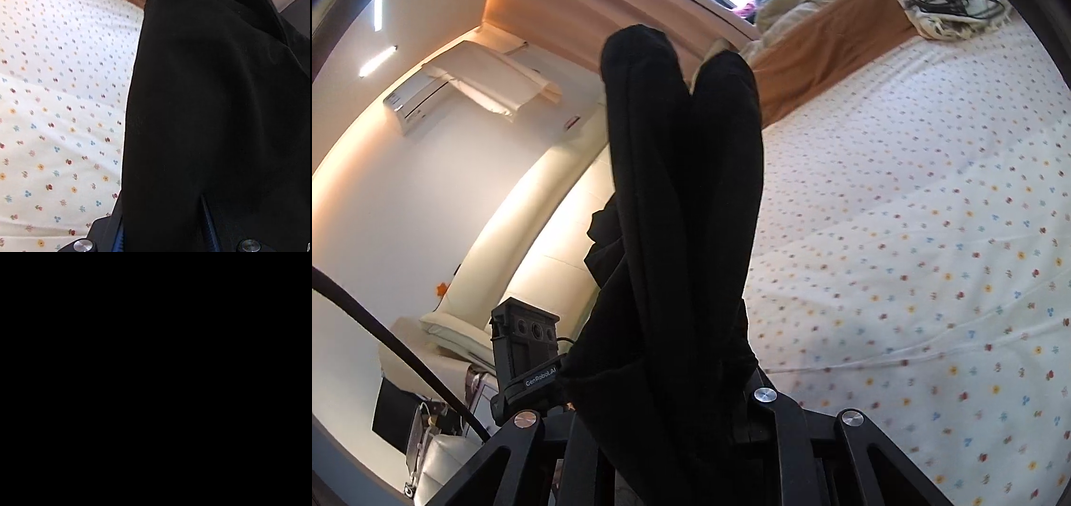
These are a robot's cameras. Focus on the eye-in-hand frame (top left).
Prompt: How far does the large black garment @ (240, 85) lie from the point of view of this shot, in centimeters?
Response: Approx. 12.8 cm.

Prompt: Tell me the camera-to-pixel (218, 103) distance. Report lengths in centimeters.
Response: Approx. 12.1 cm.

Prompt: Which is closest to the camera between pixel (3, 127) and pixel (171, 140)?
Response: Pixel (171, 140).

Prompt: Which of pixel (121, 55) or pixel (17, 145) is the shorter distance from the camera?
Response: Pixel (17, 145).

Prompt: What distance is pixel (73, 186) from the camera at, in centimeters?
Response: Approx. 27.5 cm.

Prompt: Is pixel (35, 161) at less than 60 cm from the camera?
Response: Yes.

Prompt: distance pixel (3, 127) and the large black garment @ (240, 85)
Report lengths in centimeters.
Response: Approx. 25.6 cm.

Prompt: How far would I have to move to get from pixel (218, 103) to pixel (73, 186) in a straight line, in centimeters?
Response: Approx. 21.4 cm.

